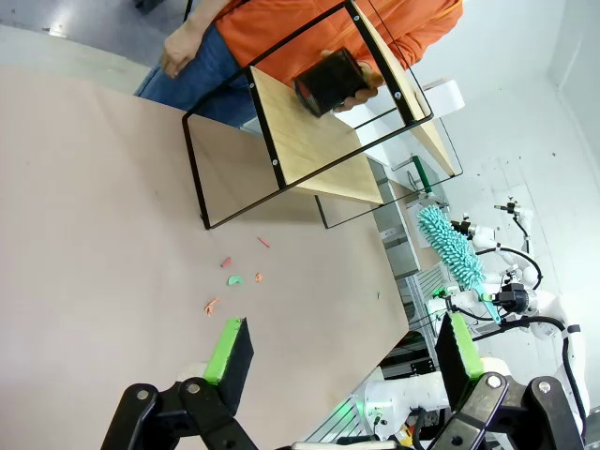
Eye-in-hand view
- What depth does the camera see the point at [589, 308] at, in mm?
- Approximately 2177 mm
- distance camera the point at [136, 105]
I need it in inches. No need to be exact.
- Approximately 20 in
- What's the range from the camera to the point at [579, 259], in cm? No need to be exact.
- Approximately 229 cm
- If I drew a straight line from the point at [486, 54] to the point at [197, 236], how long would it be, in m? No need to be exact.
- Approximately 2.93 m
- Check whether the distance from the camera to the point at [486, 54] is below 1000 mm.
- No
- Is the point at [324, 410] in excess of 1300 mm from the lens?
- No
